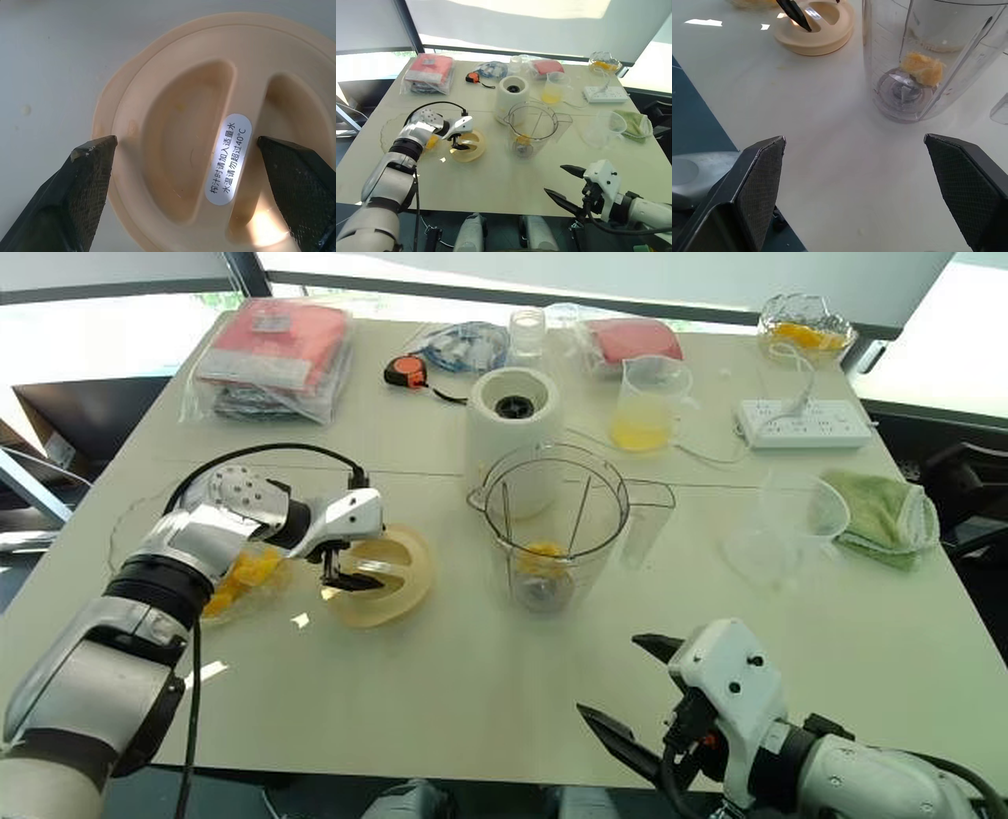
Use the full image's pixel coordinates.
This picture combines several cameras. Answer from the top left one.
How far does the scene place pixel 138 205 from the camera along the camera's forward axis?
0.336 feet

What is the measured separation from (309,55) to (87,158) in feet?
0.34

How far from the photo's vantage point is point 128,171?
10.4cm

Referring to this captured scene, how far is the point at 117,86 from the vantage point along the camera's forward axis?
110 millimetres

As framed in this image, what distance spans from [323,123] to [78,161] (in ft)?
0.34

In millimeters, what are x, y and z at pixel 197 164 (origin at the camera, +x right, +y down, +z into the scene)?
(16, 20, 108)

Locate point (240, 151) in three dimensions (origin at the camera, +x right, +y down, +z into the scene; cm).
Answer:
(3.1, 1.1, 8.9)

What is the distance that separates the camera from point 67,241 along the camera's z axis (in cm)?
5.9

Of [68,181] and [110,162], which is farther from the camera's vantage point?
[110,162]

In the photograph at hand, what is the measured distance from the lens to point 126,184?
104mm

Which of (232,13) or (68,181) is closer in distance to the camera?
(68,181)

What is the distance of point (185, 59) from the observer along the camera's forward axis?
0.322ft

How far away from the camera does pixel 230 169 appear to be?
89 mm

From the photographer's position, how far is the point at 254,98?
9.1 cm

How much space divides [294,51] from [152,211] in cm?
10.0
